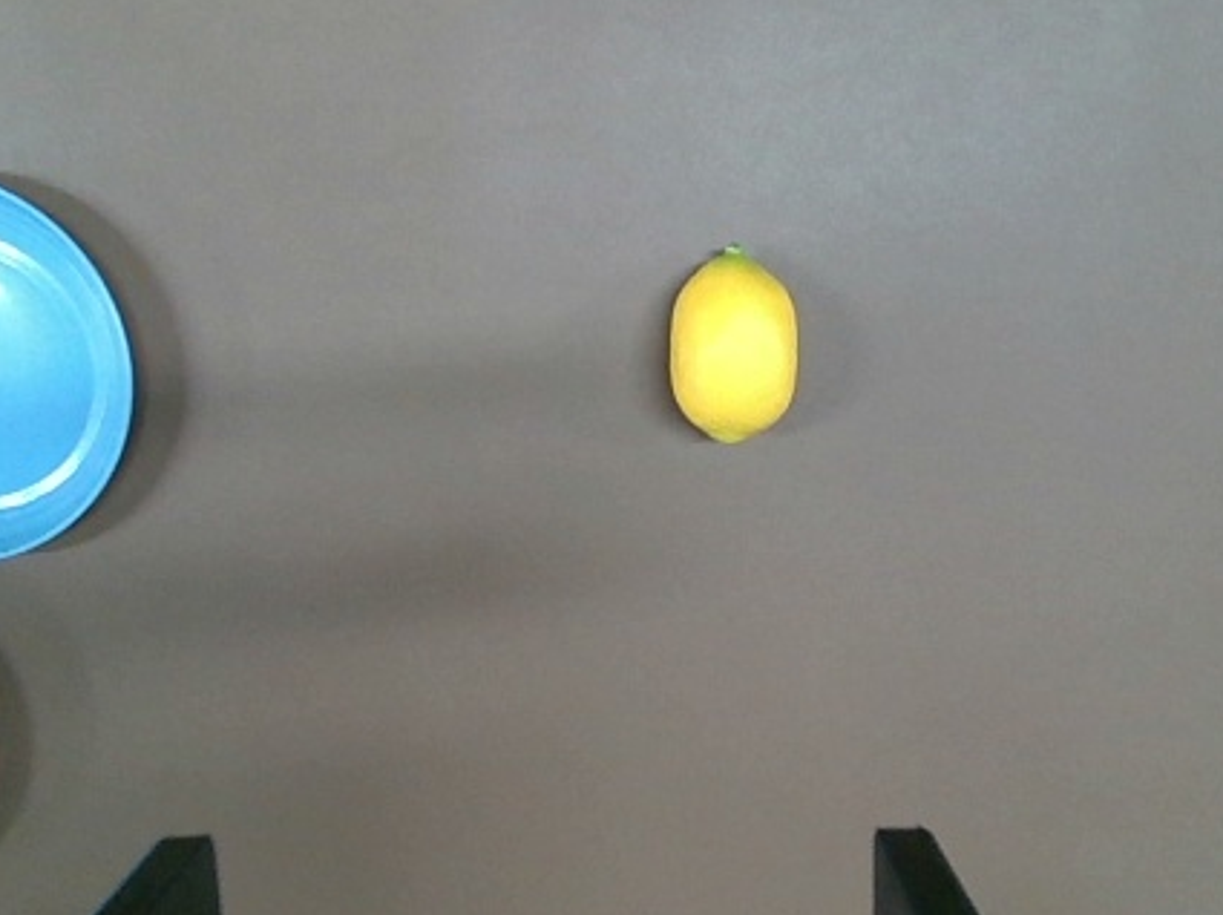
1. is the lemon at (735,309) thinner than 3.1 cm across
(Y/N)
N
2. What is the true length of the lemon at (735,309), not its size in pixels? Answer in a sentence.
It's about 9 cm long.
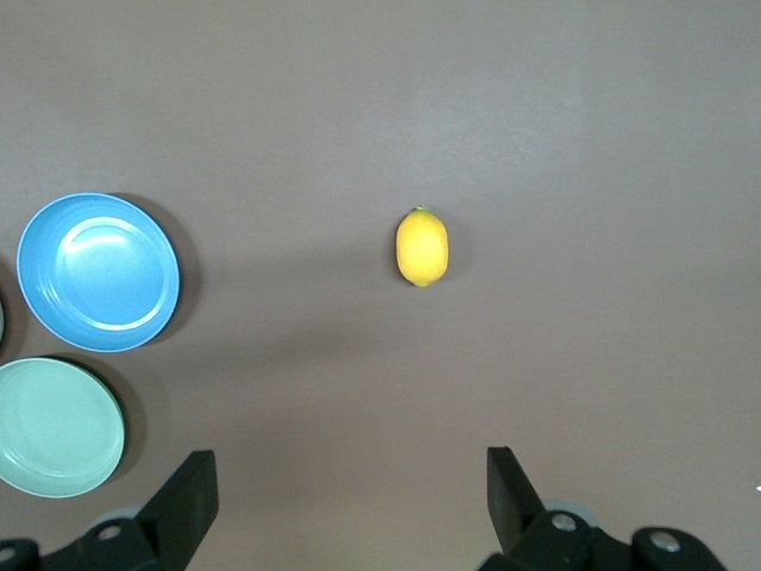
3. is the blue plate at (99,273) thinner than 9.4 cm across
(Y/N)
N
